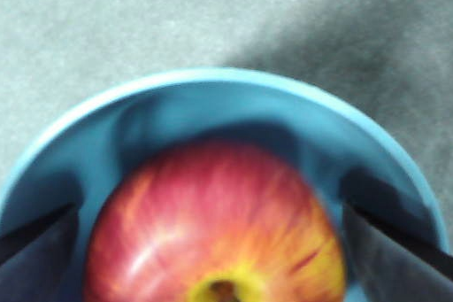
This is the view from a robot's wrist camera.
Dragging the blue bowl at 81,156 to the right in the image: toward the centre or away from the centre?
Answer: toward the centre
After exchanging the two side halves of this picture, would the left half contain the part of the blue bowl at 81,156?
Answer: no
